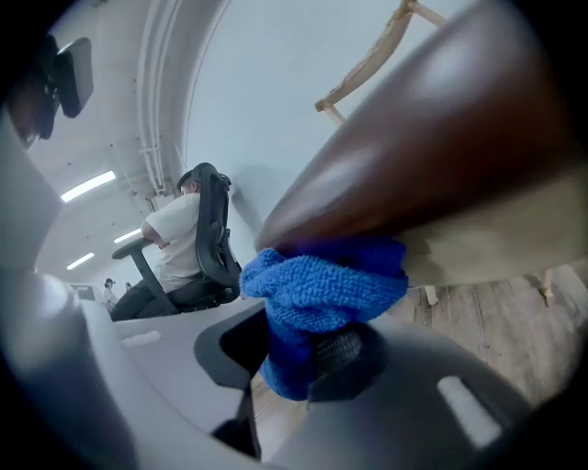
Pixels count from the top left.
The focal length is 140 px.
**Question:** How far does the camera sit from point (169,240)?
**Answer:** Approximately 50.6 cm.

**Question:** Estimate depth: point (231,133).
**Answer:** Approximately 75.0 cm.

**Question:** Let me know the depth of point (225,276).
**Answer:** Approximately 64.6 cm.

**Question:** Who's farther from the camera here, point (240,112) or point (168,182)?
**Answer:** Point (168,182).

